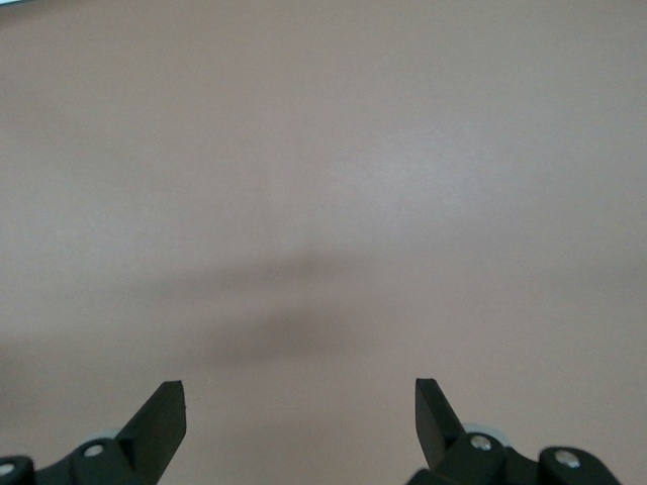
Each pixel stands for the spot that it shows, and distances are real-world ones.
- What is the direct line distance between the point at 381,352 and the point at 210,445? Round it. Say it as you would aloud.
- twenty-six centimetres
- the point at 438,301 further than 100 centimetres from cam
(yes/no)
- no
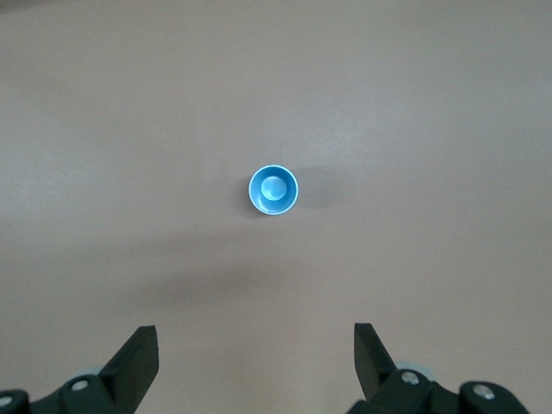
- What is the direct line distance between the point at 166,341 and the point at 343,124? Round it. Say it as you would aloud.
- fifty-five centimetres
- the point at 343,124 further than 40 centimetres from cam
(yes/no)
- yes
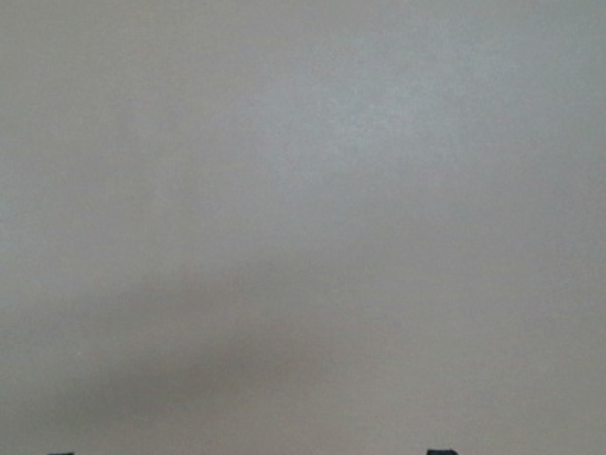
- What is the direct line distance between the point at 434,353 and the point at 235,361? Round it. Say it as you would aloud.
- twenty-two centimetres
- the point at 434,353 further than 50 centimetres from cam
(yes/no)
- yes
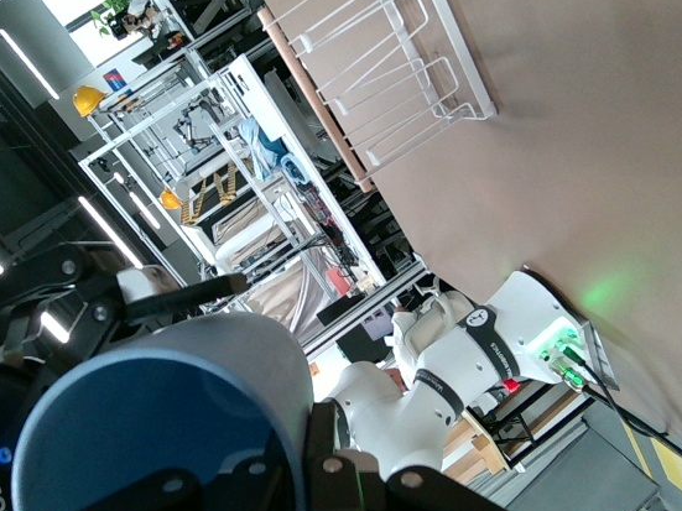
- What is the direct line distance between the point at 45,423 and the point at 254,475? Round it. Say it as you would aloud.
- six centimetres
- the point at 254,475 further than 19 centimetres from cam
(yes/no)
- no
